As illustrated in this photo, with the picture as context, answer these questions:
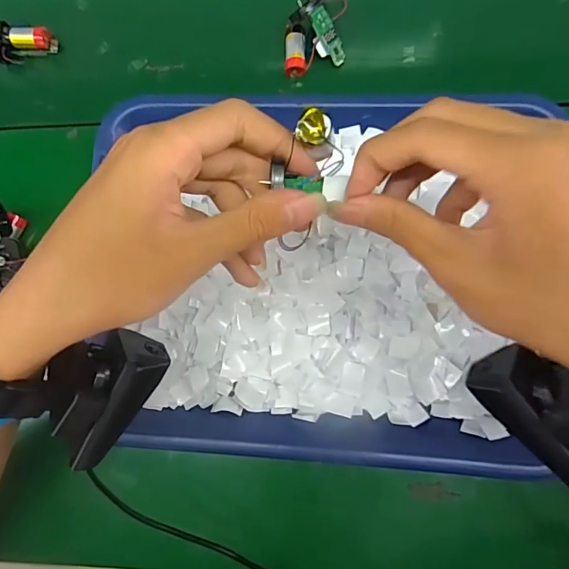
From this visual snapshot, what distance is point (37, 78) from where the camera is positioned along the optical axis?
38.6cm

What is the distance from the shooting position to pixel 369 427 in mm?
318

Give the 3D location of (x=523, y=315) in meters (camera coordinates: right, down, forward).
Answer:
(0.093, 0.013, 0.185)

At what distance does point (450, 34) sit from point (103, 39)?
11.30 inches

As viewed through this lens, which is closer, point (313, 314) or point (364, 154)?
point (364, 154)

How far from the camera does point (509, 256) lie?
6.99 inches

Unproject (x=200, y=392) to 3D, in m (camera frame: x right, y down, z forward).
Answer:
(-0.060, 0.077, 0.321)

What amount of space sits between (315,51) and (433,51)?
9.5cm

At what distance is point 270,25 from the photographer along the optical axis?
381mm

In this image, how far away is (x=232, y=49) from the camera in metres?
0.382

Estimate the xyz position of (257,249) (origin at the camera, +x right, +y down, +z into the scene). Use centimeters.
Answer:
(-1.4, -1.7, 23.1)

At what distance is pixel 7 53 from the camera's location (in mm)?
375

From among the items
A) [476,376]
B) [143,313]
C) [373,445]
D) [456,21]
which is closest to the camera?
[143,313]

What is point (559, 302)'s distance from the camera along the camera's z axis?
175mm

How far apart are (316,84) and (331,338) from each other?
210 millimetres

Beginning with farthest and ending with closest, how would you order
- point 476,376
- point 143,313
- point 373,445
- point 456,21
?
point 456,21 > point 373,445 > point 476,376 > point 143,313

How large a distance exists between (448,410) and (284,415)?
0.370 ft

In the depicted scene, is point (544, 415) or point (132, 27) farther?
point (132, 27)

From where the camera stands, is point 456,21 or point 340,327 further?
point 456,21

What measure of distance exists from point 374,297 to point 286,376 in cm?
8.3

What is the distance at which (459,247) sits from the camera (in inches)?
7.58

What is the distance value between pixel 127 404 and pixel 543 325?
7.22 inches

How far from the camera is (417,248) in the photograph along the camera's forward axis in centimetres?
20.2
